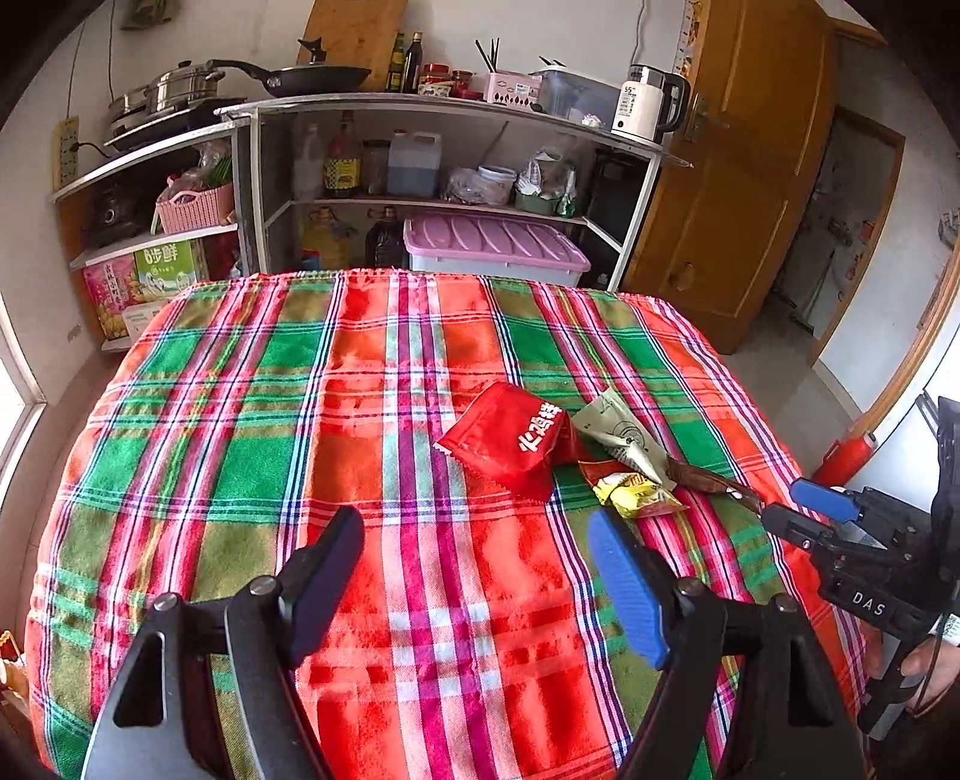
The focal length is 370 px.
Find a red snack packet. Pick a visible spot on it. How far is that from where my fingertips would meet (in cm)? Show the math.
Where the fingertips would meet: at (473, 509), depth ≈ 13.1 cm
Red snack packet: at (510, 444), depth ≈ 18.3 cm
Ahead = object depth - fingertip depth = 18.3 - 13.1 = 5.2 cm
Right of the fingertips ≈ 1.8 cm
Down from the fingertips ≈ -1.9 cm
Straight-line distance = sqrt(ahead^2 + right^2 + down^2) = sqrt(5.2^2 + 1.8^2 + (-1.9)^2) = 5.8 cm
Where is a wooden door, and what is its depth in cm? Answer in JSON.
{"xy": [750, 180], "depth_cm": 82.5}
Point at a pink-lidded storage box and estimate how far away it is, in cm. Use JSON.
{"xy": [492, 246], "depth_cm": 94.8}
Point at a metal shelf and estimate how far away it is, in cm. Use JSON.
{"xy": [420, 108], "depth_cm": 66.6}
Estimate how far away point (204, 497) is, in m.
0.153
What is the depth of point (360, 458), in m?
0.191
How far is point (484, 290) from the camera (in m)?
0.317
